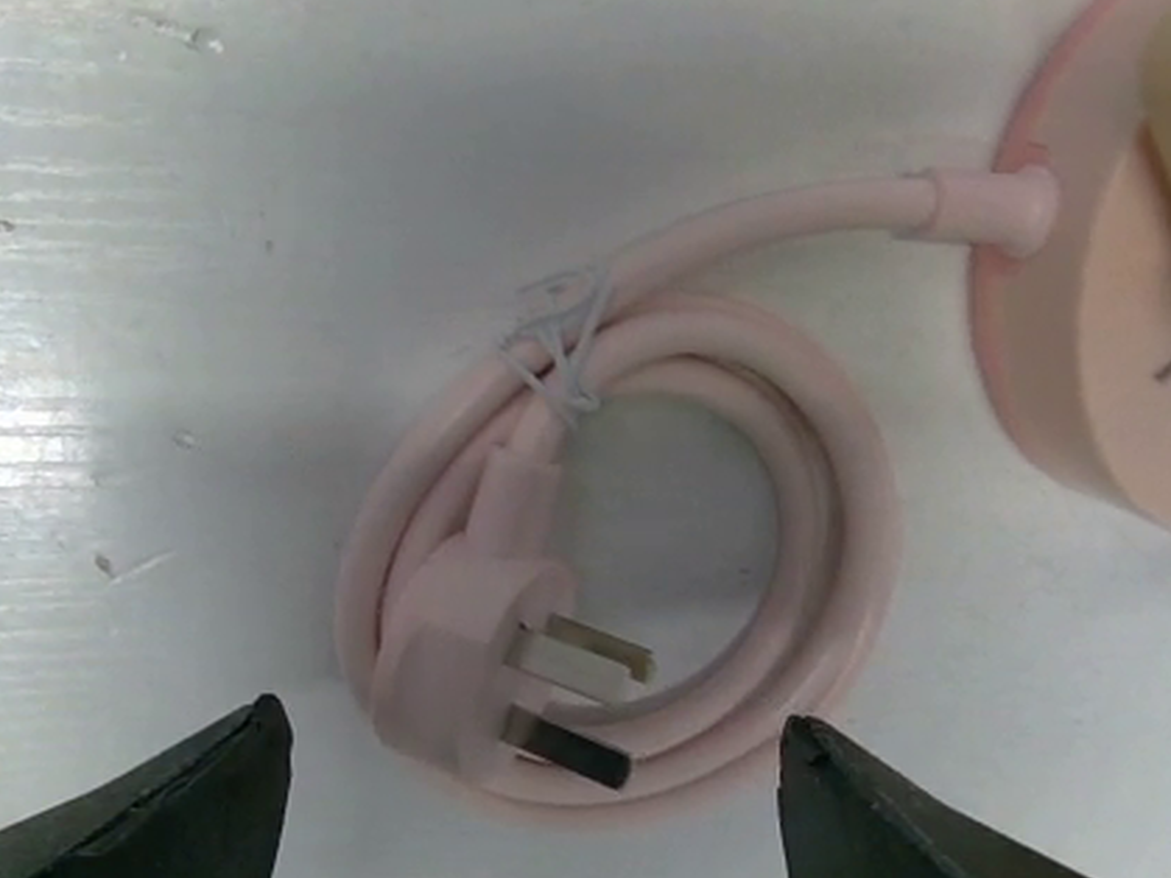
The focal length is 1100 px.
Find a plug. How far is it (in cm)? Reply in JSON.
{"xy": [482, 641], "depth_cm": 15.2}
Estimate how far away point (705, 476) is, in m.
0.189
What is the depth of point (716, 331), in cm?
17.1
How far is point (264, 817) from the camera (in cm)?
14.0
